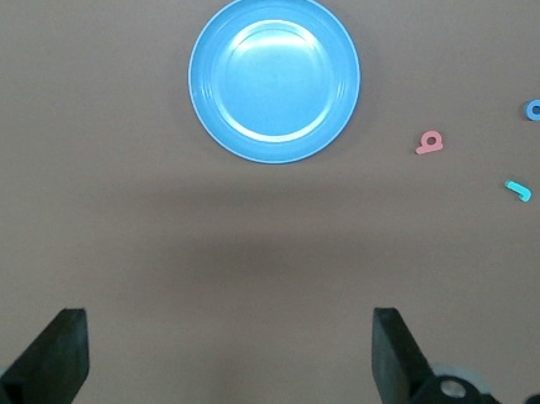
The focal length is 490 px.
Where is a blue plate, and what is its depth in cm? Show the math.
Position in the image: (273, 65)
Edge pixels: (188, 77), (359, 77)
Span in pixels = 359 - 188 = 171 px
Real span ≈ 19.7 cm
Depth = focal length · real span / span in pixels = 490 · 19.7 / 171 = 56.5 cm
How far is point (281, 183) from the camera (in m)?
0.596
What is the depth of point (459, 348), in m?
0.614
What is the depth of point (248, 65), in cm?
57.5
